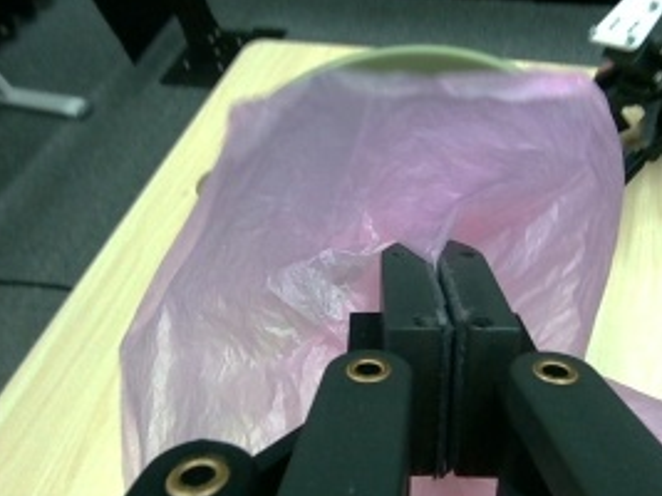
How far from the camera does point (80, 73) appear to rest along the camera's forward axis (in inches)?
80.95

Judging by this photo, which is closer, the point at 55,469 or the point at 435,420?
the point at 435,420

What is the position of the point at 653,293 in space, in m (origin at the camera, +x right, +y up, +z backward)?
(0.269, -0.038, -0.425)

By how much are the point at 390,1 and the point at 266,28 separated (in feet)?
1.40

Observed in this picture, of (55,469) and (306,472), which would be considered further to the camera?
(55,469)

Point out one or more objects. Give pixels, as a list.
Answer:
- bag (400, 182)

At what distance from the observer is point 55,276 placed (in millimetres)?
1515

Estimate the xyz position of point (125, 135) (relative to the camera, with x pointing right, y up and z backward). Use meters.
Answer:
(-0.653, 0.362, -1.786)

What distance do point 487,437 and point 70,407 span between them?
1.625ft

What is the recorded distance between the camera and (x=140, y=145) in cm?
174.3

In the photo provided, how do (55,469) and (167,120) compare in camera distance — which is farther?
(167,120)

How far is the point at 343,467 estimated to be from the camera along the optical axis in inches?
2.20

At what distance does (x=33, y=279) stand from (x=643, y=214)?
1.52 meters

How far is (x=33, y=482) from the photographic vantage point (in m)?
0.46

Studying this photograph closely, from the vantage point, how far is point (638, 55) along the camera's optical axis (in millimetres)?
396

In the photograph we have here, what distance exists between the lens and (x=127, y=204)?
1604 millimetres

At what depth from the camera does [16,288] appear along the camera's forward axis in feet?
5.01

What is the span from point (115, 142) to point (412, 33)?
1.00m
